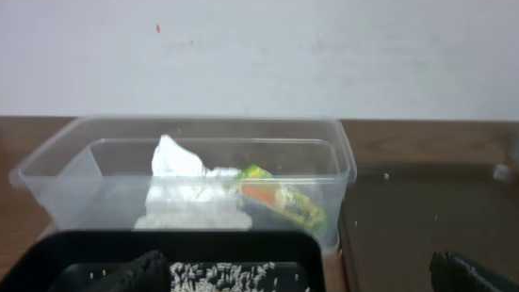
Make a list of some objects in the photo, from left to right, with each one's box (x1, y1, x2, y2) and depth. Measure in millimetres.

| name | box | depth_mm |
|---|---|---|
| clear plastic container | [10, 117, 356, 251] | 388 |
| white plastic bag | [135, 135, 252, 229] | 290 |
| colorful food packet | [238, 164, 328, 235] | 301 |

